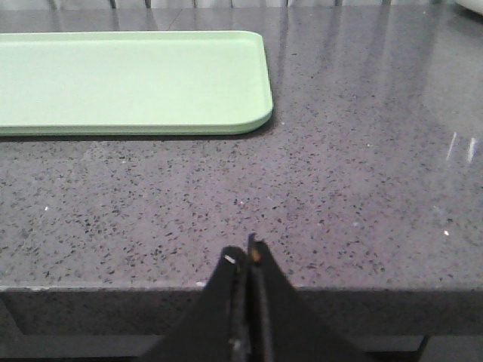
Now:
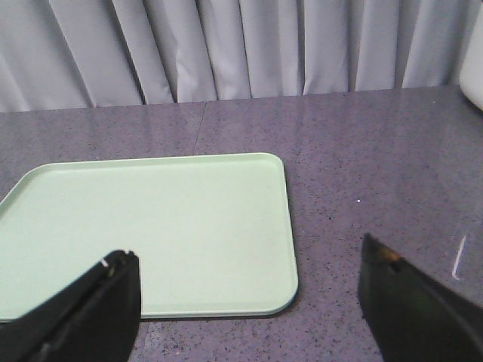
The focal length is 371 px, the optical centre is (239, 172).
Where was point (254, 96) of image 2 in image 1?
[235, 6]
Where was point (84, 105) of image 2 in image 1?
[47, 8]
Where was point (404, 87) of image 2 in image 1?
[392, 4]
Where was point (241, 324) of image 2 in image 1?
[204, 143]
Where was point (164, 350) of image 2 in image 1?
[107, 160]
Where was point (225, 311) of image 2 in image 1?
[185, 129]
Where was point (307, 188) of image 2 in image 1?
[288, 58]
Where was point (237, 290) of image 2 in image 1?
[201, 119]
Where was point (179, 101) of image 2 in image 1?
[153, 7]
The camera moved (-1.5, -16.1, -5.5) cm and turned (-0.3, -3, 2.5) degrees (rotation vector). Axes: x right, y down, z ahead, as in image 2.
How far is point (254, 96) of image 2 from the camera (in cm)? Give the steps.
In image 1: (235, 6)
Lens distortion: small
With the camera's turn undone = (235, 6) rotated by (0.3, 3, -2.5) degrees = (247, 4)
Shift in y = 4 - 96 = -92 px
Pixels from centre = 4 - 172 = -168 px
Depth = (focal length * move down - pixels from centre * move ahead) / shift = (371 * (-16.1) - (-168) * (-5.5)) / (-92) = (-5973.1 - 924) / (-92) = -6897.1 / (-92) = 75.0 cm
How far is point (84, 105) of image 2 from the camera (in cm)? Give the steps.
In image 1: (47, 8)
Lens distortion: small
With the camera's turn undone = (47, 8) rotated by (0.3, 3, -2.5) degrees = (64, 18)
Shift in y = 18 - 105 = -87 px
Pixels from centre = 18 - 172 = -154 px
Depth = (focal length * move down - pixels from centre * move ahead) / shift = (371 * (-16.1) - (-154) * (-5.5)) / (-87) = (-5973.1 - 847) / (-87) = -6820.1 / (-87) = 78.4 cm
